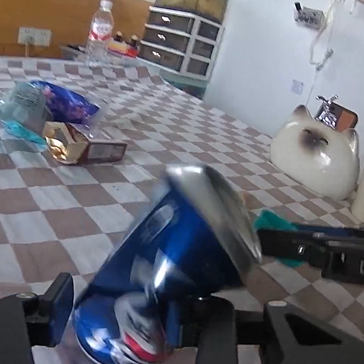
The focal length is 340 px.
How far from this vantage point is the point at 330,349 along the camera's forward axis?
0.07 m

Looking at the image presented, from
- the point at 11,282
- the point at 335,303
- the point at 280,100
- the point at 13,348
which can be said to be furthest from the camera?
the point at 280,100

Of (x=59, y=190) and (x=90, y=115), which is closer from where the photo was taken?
(x=59, y=190)

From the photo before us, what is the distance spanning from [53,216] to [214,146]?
0.37 m

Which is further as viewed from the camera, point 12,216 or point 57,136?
point 57,136

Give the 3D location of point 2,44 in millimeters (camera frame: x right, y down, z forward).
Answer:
(-818, -673, 1364)

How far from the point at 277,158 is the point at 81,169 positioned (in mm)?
358

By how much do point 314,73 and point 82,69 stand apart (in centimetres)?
88.3

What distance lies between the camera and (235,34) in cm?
147.0

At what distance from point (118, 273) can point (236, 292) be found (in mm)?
140

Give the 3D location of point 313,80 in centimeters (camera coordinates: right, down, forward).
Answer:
(52.6, -39.7, 123.3)

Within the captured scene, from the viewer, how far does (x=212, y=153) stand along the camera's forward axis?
1.766ft

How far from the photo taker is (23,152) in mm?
340

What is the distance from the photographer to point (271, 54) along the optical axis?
4.436 ft

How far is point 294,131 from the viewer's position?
556 millimetres

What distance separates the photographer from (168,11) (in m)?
1.44

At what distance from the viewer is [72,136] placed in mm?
358

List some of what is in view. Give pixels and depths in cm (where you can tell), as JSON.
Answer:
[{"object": "worktop", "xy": [43, 207], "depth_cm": 26.1}, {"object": "blue can", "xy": [161, 271]}]
